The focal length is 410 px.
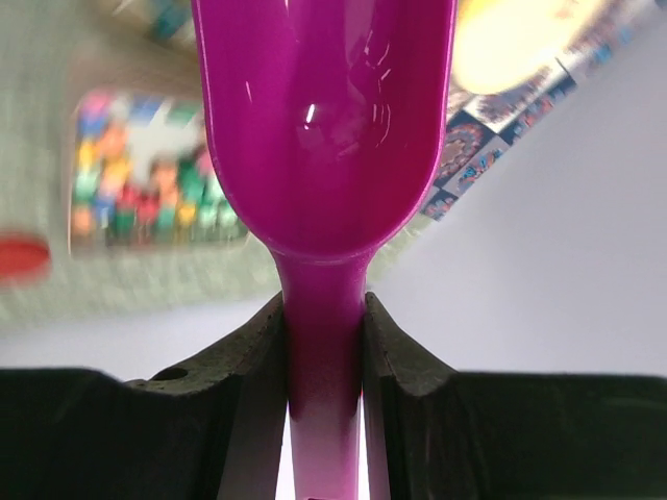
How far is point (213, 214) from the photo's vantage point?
0.444 meters

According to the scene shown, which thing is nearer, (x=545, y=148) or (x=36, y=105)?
(x=36, y=105)

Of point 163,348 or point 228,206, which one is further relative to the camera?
point 163,348

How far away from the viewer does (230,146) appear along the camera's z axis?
0.325 feet

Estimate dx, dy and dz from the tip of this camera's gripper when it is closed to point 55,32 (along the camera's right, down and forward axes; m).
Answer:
(-0.181, -0.159, 0.115)

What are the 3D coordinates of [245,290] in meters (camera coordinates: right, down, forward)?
(-0.152, 0.066, 0.649)

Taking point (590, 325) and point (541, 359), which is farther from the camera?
point (541, 359)

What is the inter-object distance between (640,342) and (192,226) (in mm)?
577

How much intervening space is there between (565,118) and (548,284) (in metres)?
0.249

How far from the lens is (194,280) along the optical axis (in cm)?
56.5

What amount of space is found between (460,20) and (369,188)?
37.0cm

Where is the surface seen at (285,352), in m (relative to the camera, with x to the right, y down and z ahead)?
(-0.016, 0.029, 0.114)

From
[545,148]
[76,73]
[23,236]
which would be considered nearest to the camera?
[76,73]

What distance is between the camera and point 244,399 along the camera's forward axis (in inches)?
2.80

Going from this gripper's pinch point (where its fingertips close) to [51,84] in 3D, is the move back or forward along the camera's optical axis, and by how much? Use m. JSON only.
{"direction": "forward", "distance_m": 0.138}

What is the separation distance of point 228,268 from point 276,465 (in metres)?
0.496

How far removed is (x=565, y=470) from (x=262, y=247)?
21.97 inches

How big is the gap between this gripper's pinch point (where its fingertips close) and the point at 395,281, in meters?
0.700

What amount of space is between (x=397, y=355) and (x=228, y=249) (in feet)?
1.587

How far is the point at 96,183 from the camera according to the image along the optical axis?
1.139 feet

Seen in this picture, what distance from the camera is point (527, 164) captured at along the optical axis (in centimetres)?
64.0

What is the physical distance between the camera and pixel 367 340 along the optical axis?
10.2 cm

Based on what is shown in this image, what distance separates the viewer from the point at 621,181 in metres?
0.545

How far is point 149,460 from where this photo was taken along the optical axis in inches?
1.76

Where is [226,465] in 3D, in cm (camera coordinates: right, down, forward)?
(-1.8, 3.4, 6.4)

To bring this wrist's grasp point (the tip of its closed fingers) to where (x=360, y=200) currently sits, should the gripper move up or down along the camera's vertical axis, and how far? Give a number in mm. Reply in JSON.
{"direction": "up", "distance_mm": 30}

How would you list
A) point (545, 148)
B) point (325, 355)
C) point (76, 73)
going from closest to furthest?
point (325, 355)
point (76, 73)
point (545, 148)
